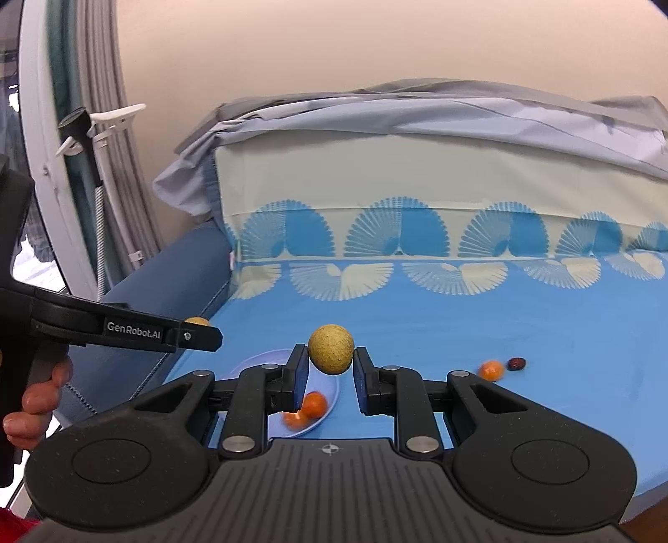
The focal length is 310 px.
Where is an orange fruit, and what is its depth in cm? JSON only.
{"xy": [314, 406], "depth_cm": 41.7}
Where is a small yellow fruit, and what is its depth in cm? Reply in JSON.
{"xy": [330, 343], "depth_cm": 13.9}
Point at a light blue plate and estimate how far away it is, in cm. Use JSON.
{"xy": [318, 381], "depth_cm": 49.9}
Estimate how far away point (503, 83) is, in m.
0.659
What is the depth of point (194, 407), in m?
0.071
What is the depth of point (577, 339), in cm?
45.6
